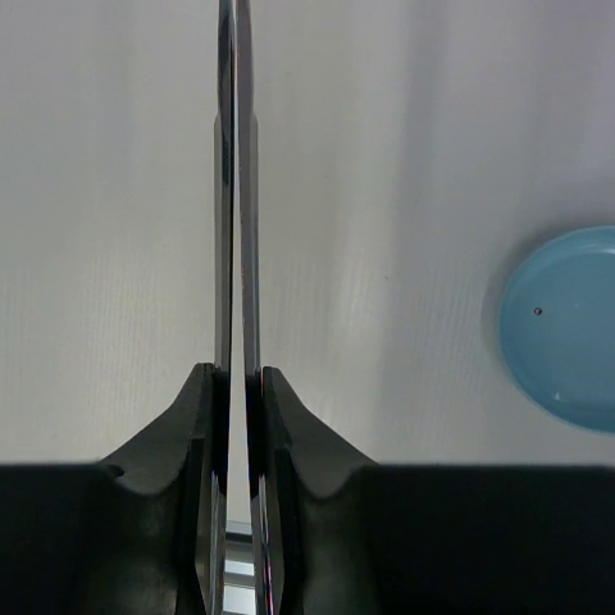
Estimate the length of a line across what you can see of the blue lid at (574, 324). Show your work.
Real span: about 11.0 cm
Endpoints: (574, 232), (574, 423)
Span in the image = 423 - 232 = 191 px
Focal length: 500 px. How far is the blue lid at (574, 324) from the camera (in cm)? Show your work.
Distance = focal length * real span / span in the image = 500 * 11.0 / 191 = 28.8 cm
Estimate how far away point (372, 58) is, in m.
0.29
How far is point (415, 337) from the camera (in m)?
0.31
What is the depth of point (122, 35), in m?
0.30
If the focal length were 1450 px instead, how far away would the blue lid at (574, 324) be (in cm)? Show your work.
Distance = focal length * real span / span in the image = 1450 * 11.0 / 191 = 83.5 cm
